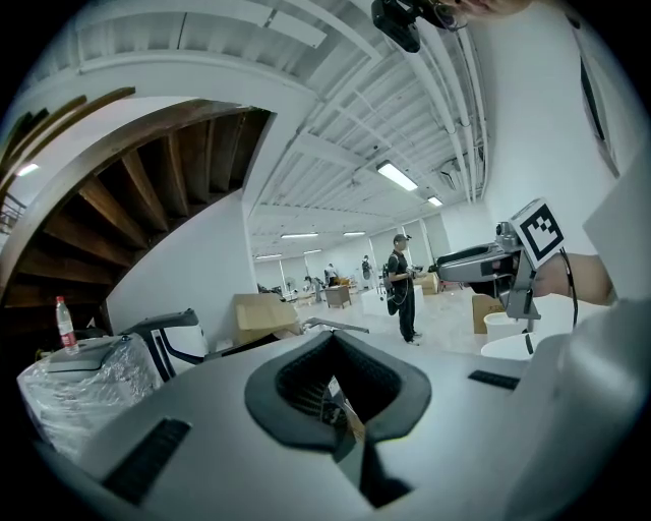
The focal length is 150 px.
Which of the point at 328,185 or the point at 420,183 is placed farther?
the point at 420,183

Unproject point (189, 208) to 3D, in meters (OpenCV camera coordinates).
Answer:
(-1.530, -0.564, 1.334)

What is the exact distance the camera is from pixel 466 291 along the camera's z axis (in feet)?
11.282

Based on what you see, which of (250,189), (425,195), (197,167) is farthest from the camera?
(425,195)

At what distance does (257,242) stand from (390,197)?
383.7 centimetres

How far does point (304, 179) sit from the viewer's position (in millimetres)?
2194

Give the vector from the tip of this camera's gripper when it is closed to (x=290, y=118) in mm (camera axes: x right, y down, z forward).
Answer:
(-276, -1098, 781)

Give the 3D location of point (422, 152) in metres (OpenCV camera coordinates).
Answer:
(1.428, -1.580, 1.783)

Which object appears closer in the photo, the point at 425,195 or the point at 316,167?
the point at 316,167

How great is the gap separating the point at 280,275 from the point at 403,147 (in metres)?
5.359

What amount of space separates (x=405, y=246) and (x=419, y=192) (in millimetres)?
2165

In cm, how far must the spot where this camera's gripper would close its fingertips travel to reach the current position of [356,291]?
549.5

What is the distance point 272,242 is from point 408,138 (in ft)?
13.306

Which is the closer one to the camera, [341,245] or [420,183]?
[420,183]

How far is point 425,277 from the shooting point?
4242 millimetres

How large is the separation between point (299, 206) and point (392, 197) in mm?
2257

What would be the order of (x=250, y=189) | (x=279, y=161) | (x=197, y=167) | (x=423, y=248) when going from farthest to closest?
(x=423, y=248) > (x=250, y=189) > (x=279, y=161) > (x=197, y=167)

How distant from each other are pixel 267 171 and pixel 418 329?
346.3cm

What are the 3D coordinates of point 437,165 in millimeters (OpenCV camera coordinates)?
(2000, -1672, 2139)

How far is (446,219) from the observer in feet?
14.142

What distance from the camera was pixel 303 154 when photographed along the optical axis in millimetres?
1639

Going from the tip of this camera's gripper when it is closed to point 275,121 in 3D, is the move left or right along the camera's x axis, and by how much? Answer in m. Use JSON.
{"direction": "left", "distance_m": 0.389}

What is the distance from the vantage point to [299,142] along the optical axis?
121.5 cm

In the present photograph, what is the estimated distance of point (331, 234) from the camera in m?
5.015

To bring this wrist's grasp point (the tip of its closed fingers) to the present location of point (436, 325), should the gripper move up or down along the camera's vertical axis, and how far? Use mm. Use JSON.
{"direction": "down", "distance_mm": 1214}

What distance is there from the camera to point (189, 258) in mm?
1362

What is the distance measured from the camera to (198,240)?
144.8cm
